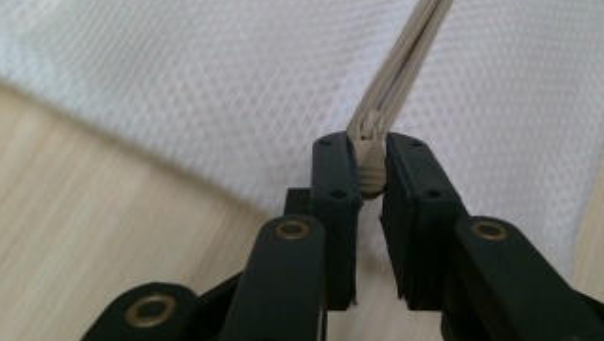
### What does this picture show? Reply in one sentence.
A black two-fingered gripper holds the end of a narrow beige, cord-like item over a white textured cloth on a light wood-look surface.

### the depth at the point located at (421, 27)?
Measured from the camera, the point located at (421, 27) is 156 millimetres away.

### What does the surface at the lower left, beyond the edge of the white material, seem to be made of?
Light wood or wood-look laminate

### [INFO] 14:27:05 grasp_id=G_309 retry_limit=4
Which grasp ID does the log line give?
G_309

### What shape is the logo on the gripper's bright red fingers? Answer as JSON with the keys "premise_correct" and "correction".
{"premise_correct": false, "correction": "The gripper's fingers are black, not bright red, and no logo can be seen on them."}

